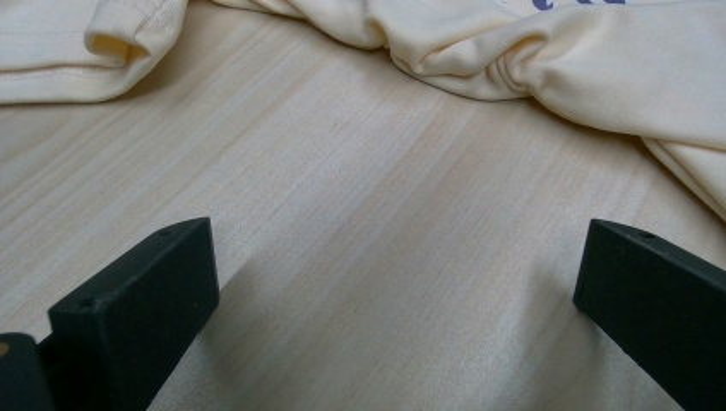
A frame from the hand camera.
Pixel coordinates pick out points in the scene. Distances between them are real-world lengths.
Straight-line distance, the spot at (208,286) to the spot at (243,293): 20 mm.
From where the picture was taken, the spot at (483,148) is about 118 mm away.
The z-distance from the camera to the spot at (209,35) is 142 mm.
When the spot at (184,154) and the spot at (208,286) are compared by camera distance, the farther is the spot at (184,154).
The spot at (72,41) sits 138 mm from the camera.
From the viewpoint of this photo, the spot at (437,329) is 94 mm away.
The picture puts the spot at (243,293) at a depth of 98 mm.
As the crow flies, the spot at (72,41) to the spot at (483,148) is 154 mm.
